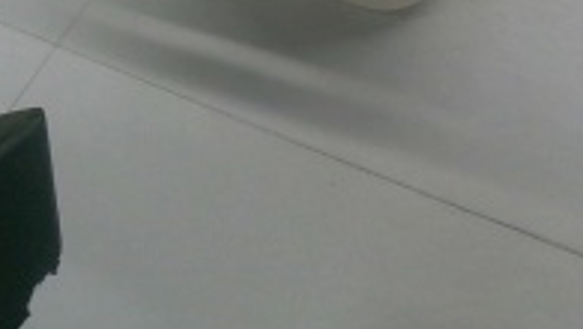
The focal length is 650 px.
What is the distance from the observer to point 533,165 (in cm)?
16.5

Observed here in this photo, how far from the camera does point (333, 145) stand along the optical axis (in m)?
0.172

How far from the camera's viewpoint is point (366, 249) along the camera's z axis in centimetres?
16.2

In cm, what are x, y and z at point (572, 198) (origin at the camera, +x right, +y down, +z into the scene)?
(7.0, 0.8, 16.2)

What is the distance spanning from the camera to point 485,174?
0.166m

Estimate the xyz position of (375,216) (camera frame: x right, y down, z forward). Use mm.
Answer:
(21, 13, 164)

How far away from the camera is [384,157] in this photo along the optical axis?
16.9 centimetres

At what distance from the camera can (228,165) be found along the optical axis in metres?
0.173

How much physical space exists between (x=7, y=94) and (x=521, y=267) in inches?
5.75

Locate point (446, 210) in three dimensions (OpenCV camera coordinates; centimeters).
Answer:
(3.9, 1.1, 16.3)

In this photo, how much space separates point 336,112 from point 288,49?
0.024 metres

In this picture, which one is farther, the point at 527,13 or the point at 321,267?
the point at 527,13

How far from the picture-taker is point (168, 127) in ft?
0.584

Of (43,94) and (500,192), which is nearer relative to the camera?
(500,192)

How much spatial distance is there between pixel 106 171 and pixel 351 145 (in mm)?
65

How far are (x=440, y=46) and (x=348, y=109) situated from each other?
3.3 cm

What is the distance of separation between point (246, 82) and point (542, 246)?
0.288 ft

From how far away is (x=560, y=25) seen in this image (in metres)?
0.179

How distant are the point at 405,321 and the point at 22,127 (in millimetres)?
102

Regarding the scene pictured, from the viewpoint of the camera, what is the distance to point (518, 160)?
166mm

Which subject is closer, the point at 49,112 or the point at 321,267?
the point at 321,267
